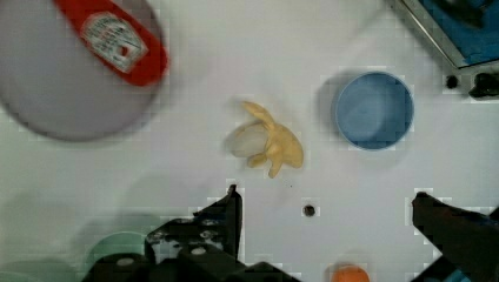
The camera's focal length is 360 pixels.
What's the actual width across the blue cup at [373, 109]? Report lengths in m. It measures about 0.110 m.
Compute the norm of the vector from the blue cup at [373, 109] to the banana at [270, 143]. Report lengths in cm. That's roughly 15.7 cm.
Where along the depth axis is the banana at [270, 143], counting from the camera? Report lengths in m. Around 0.524 m.
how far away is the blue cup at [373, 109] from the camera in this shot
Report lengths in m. I'd say 0.525 m.
